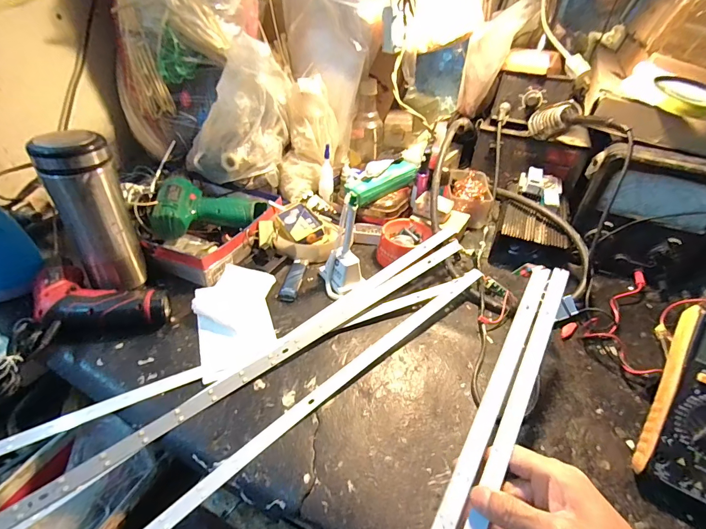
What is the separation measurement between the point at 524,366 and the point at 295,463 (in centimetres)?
23.2

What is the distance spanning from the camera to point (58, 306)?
40.8 cm

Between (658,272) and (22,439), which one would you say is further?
(658,272)

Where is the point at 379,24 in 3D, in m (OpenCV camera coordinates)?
(0.040, -0.367, 0.555)

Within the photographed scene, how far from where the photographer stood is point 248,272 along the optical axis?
504mm

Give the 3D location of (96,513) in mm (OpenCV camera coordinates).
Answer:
(-258, 251, 364)

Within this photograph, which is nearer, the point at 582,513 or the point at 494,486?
the point at 582,513

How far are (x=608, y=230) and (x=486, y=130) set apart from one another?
0.273m

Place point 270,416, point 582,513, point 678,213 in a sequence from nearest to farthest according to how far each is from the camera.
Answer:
1. point 582,513
2. point 270,416
3. point 678,213

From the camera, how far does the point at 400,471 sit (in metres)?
0.332

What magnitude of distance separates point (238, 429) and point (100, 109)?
2.029ft

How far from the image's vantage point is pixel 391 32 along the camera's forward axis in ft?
1.757

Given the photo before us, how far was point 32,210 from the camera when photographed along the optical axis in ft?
1.842

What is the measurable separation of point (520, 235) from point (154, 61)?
64.1 cm

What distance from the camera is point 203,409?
0.366 metres

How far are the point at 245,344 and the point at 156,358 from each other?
0.099 meters

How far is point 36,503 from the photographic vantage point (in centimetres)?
30.9

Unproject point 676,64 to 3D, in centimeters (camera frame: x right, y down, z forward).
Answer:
(46.5, -28.8, 52.2)

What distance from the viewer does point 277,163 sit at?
2.054 ft

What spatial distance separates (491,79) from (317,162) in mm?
328

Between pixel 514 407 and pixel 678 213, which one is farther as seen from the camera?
pixel 678 213

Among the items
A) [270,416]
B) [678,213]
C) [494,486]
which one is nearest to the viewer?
[494,486]

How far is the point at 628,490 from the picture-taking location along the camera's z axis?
1.081 feet
